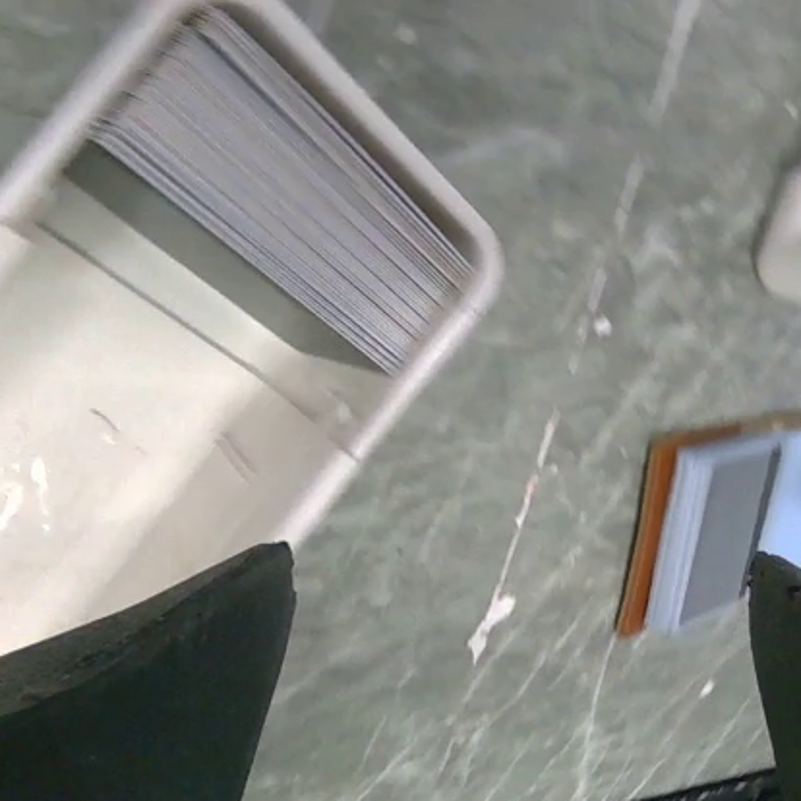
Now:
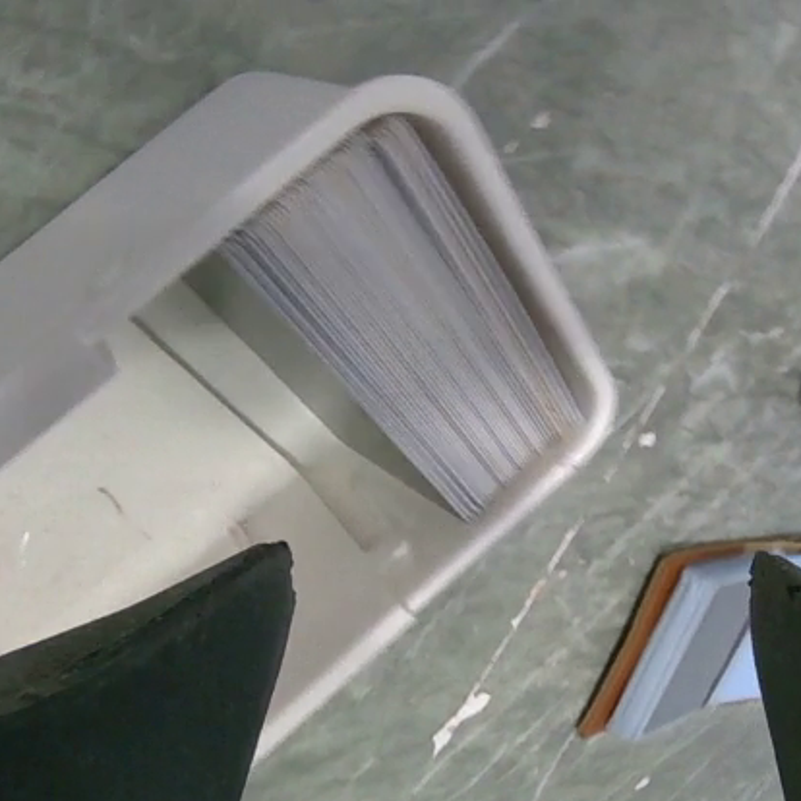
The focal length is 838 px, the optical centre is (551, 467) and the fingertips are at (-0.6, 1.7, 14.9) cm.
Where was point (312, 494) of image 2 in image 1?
[280, 398]
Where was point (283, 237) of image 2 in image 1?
[149, 126]
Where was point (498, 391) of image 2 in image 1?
[384, 249]
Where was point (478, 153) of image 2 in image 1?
[299, 35]
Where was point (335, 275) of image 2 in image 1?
[207, 157]
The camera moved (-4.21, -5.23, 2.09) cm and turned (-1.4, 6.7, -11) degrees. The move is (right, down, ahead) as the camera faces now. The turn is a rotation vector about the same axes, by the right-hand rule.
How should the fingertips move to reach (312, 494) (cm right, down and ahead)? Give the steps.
Match in image 1: (280, 398)
Lens distortion: small
With the camera's turn undone = (280, 398) rotated by (1.4, -6.7, 11) degrees = (188, 311)
Disparity in y = 311 − 494 = -183 px
Pixels from centre = 311 − 467 = -156 px
Depth = (focal length × move down − pixels from centre × move ahead) / disparity = (838 × (-5.23) − (-156) × 2.09) / (-183) = (-4382.74 − (-326.04)) / (-183) = -4056.7 / (-183) = 22.2 cm
Right of the camera = (x − centre x) × depth / focal length = (312 − 551) × 22.2 / 838 = -6.3 cm
Down from the camera = (y − centre y) × depth / focal length = (494 − 467) × 22.2 / 838 = 0.7 cm
Offset = (right, down, depth) − fingertips = (-6.3, 0.7, 22.2) − (-0.6, 1.7, 14.9) = (-5.7, -1.0, 7.3) cm
Between the fingers? no
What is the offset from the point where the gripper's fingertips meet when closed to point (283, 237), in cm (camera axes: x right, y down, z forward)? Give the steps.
Match in image 1: (149, 126)
Lens distortion: small
With the camera's turn undone = (149, 126) rotated by (1.4, -6.7, 11) degrees = (98, -6)
Disparity in y = -6 − 237 = -243 px
Pixels from centre = -6 − 467 = -473 px
Depth = (focal length × move down − pixels from centre × move ahead) / disparity = (838 × (-5.23) − (-473) × 2.09) / (-243) = (-4382.74 − (-988.57)) / (-243) = -3394.17 / (-243) = 14.0 cm
Right of the camera = (x − centre x) × depth / focal length = (283 − 551) × 14.0 / 838 = -4.5 cm
Down from the camera = (y − centre y) × depth / focal length = (237 − 467) × 14.0 / 838 = -3.8 cm
Offset = (right, down, depth) − fingertips = (-4.5, -3.8, 14.0) − (-0.6, 1.7, 14.9) = (-3.9, -5.5, -0.9) cm
Between the fingers? no
